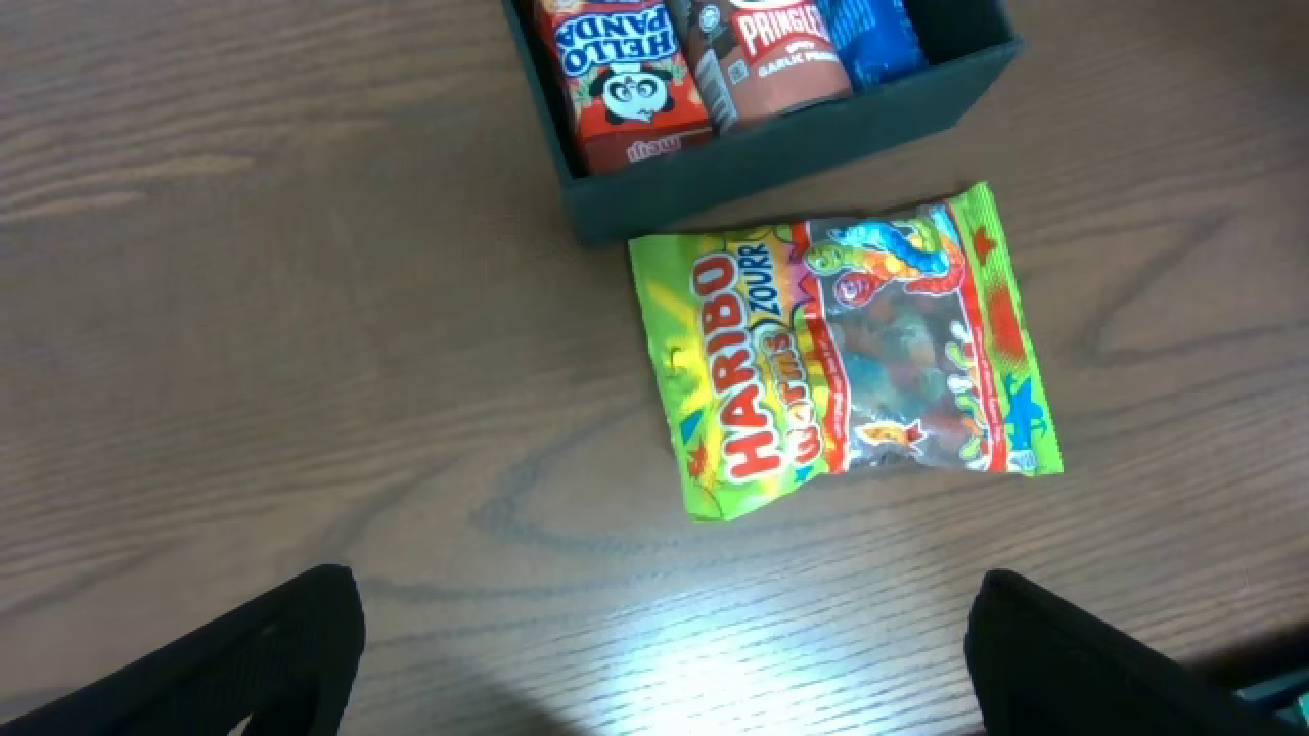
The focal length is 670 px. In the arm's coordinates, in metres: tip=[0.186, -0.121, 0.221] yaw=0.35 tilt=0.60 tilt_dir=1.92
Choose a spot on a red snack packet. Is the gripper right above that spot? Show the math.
Red snack packet: pixel (610, 37)
Spot straight below the gripper: (655, 504)
Offset right in the image ≈ -0.024 m
Offset up in the image ≈ 0.211 m
Image right, in the arm's axes = (cos(yaw), sin(yaw)) = (cos(0.35), sin(0.35)) = (0.939, 0.343)
Image up, in the arm's axes = (-sin(yaw), cos(yaw)) = (-0.343, 0.939)
Move = offset right × image right + offset up × image up = -0.024 × (0.939, 0.343) + 0.211 × (-0.343, 0.939) = (-0.095, 0.190) m
Target = tip + move = (0.186, -0.121) + (-0.095, 0.190) = (0.091, 0.069) m
Distance to move = √((-0.095)² + 0.190²) = 0.212 m
Lined up (within 0.02 m)? 0.212 ≥ 0.02, so no
